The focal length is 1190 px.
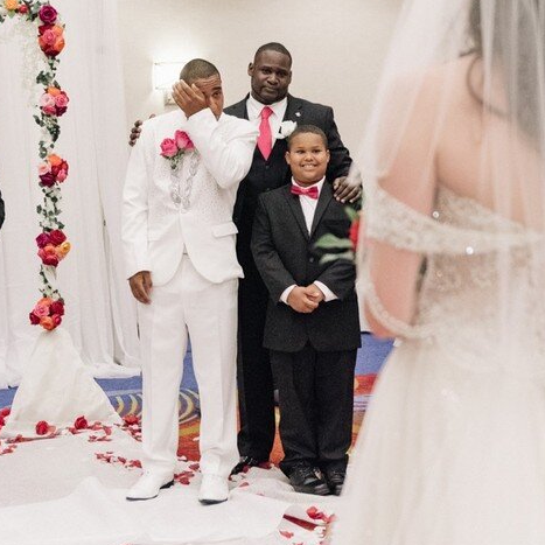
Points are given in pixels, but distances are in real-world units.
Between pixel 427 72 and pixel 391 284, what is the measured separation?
37 centimetres

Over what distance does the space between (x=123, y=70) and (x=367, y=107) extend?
2240 millimetres

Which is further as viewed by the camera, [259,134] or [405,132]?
[259,134]

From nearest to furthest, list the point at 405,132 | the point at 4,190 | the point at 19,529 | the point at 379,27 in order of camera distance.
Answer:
the point at 405,132 → the point at 19,529 → the point at 4,190 → the point at 379,27

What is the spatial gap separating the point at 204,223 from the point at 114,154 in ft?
10.3

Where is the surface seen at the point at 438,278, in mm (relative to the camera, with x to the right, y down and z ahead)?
(285, 10, 2060)

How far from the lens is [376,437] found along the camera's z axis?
2.15 meters

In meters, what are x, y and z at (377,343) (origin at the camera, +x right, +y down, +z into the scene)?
(0.79, 0.54, 9.00)

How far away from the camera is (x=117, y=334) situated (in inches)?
315

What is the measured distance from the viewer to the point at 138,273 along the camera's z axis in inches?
188

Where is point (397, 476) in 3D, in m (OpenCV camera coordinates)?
(0.22, 0.36, 2.10)

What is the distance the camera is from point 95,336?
7893 millimetres

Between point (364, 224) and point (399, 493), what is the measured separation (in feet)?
1.55

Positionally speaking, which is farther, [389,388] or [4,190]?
[4,190]

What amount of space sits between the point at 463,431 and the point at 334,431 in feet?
9.69

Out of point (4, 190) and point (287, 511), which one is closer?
point (287, 511)

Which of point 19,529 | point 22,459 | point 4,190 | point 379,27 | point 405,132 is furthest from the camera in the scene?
point 379,27

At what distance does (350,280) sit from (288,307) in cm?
27

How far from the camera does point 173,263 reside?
4.76 meters

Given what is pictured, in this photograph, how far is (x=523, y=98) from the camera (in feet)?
6.32

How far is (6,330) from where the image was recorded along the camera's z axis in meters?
7.67

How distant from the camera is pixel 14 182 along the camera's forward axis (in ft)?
24.8

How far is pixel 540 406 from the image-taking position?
2017mm
